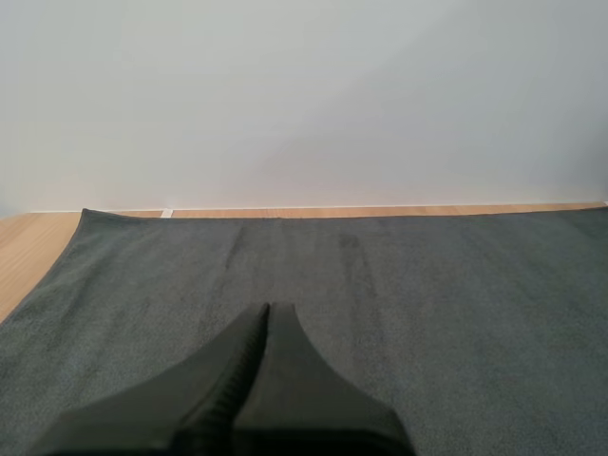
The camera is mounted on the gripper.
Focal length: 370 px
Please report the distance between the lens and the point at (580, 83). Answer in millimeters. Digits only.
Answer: 432
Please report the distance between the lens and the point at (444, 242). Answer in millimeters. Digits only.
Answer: 424
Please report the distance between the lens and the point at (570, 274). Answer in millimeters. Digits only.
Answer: 375
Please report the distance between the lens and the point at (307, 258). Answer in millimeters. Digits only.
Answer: 384
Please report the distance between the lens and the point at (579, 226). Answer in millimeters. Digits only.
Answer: 459
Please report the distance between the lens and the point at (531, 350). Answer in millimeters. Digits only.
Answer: 289
